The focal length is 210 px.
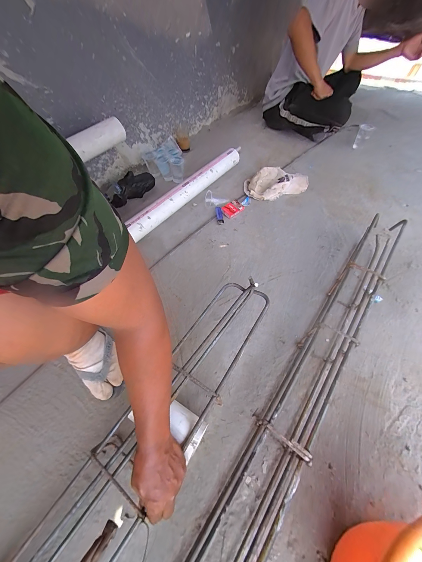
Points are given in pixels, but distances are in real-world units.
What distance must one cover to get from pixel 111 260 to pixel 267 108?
1683 millimetres

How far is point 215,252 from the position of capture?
792mm

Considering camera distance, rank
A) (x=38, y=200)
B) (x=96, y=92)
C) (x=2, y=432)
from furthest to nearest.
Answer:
(x=96, y=92)
(x=2, y=432)
(x=38, y=200)

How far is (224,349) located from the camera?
1.897 ft

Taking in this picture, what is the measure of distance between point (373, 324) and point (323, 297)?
143mm

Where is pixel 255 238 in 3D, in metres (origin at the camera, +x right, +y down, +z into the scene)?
(0.171, -0.164, 0.819)

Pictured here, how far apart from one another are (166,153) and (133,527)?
1.289 metres

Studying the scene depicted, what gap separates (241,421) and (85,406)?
38.0 cm

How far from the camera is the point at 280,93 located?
1297 mm

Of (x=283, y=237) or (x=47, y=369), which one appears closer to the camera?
(x=47, y=369)

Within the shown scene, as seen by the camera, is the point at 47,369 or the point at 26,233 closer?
the point at 26,233

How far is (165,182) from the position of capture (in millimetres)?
1089

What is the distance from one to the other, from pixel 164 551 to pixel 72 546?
168 mm

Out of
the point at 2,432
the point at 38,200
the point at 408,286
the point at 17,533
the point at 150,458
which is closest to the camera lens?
the point at 38,200

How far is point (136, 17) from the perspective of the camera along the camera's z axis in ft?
2.987

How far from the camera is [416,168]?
1048 millimetres

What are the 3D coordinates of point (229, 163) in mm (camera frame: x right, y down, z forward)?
(93, -603, 1083)

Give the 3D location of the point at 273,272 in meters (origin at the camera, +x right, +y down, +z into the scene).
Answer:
(0.214, -0.030, 0.724)

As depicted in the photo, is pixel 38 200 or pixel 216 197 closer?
pixel 38 200

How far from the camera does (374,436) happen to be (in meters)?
0.463

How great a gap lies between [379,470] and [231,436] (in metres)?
0.301

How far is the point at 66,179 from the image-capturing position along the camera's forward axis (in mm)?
160

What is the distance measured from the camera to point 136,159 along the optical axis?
3.696 feet
